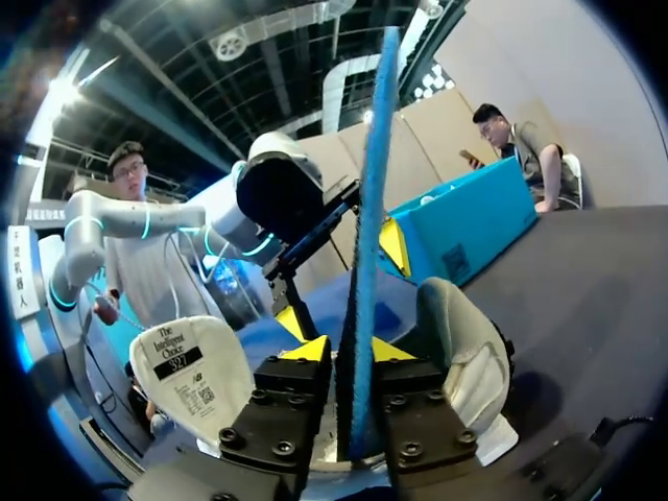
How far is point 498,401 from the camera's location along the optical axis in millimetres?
74

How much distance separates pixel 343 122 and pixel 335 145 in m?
3.916

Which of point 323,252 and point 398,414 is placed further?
point 323,252

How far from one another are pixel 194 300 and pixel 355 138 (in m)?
2.114

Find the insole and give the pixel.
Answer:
[371,209]

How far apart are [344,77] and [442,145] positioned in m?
3.640

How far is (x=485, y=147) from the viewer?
6.165 ft

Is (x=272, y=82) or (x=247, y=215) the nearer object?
(x=247, y=215)

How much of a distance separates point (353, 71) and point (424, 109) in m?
3.170

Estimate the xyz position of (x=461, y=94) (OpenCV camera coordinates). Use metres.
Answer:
(1.287, -1.852, 1.752)

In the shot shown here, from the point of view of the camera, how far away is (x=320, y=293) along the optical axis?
755 mm

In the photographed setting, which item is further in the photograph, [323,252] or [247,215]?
[323,252]

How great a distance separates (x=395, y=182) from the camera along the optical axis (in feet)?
7.146

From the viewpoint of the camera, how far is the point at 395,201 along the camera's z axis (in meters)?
2.190

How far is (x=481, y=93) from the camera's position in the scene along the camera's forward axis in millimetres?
1478

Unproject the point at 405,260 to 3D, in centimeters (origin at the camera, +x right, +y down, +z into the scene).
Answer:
(3.8, 0.3, 14.6)

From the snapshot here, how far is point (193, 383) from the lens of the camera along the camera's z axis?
0.097 m

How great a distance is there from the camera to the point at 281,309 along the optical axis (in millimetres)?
178
